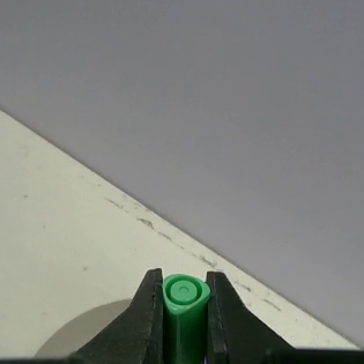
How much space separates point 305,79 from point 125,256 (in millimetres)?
224

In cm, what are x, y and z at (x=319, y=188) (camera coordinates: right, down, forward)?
(10.3, 0.4, 33.7)

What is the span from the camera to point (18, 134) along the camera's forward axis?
20.31 inches

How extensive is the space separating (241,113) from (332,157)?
0.075 m

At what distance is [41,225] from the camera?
16.96 inches

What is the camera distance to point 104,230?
1.439 feet

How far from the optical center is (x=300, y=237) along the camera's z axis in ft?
1.215

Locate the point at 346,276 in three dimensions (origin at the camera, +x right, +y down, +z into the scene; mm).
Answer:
(133, 77, 362)

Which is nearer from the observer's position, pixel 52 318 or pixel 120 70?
pixel 52 318

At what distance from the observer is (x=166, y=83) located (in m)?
0.376

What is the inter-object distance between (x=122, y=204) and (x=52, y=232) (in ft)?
0.252

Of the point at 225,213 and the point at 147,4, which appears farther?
the point at 225,213

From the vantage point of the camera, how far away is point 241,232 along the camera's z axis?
1.339ft

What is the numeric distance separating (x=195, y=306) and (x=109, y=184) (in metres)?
0.377

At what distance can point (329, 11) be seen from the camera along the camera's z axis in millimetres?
276

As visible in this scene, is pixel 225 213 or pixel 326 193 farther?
pixel 225 213

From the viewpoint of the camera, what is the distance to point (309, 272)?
1.258 feet
